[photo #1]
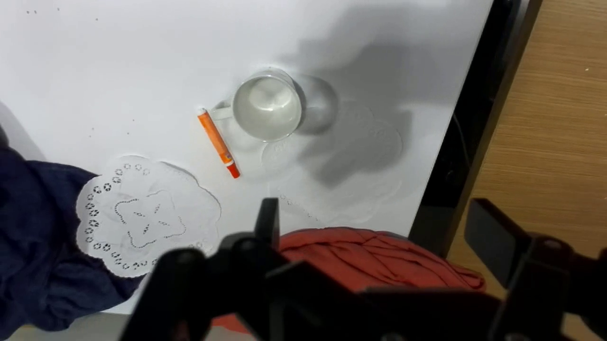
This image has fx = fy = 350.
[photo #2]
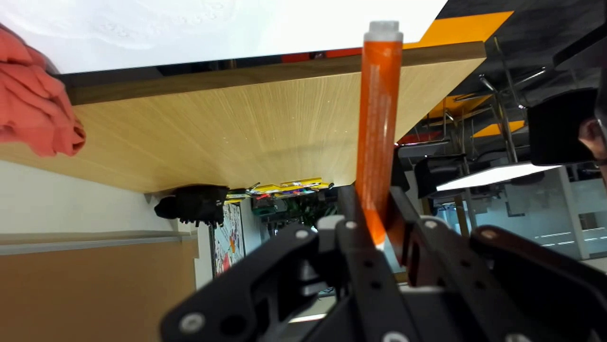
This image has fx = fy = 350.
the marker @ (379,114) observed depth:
14.1 cm
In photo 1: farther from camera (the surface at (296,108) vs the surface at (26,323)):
the surface at (26,323)
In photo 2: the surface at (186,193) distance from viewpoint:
133.3 cm
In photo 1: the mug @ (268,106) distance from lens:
54.8 cm
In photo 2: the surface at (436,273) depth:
10.7 cm
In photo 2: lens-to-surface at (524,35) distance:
216.5 cm
